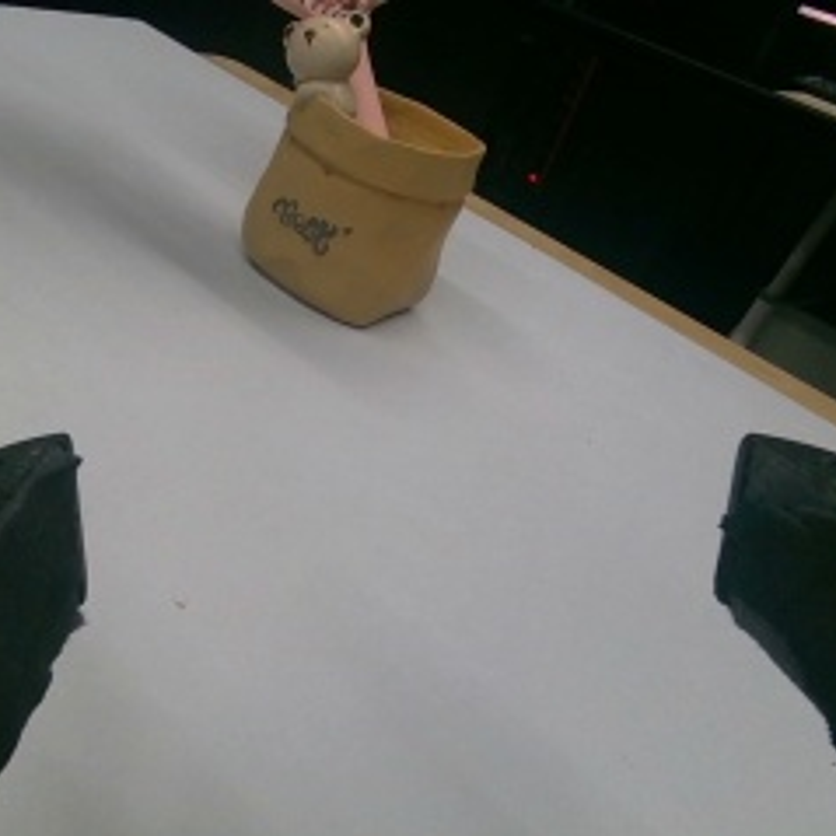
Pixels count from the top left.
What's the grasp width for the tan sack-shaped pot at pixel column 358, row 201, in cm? 7.5 cm
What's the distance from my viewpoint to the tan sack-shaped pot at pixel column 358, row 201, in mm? 285 mm
